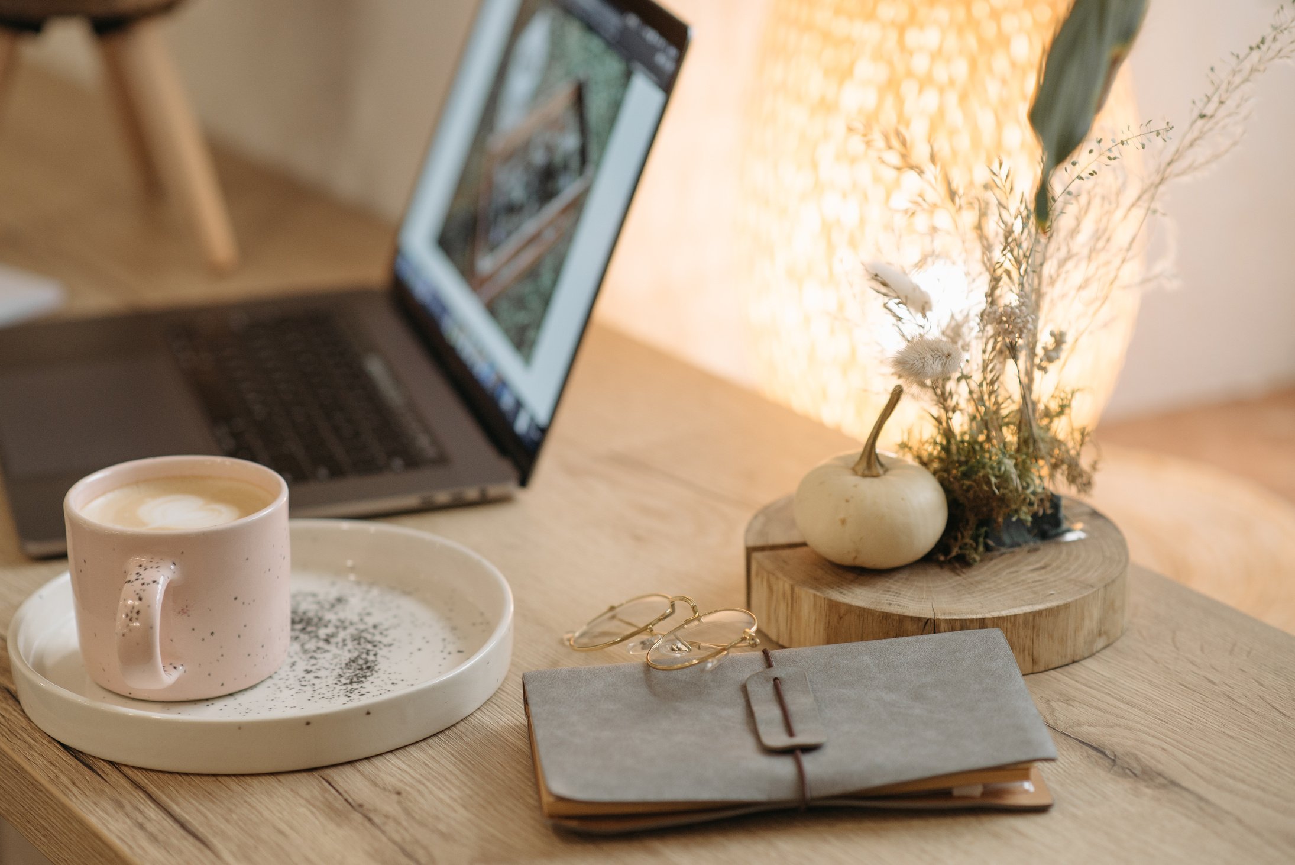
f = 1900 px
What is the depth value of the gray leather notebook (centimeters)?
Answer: 72 cm
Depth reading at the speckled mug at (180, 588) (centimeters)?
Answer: 72 cm
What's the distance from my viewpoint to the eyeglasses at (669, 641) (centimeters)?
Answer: 78 cm
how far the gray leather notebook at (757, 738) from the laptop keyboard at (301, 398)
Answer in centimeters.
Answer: 43 cm
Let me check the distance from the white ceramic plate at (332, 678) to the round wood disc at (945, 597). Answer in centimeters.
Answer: 26 cm
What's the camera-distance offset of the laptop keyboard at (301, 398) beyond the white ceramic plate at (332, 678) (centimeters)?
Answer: 28 cm
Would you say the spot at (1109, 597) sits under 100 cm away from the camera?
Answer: yes
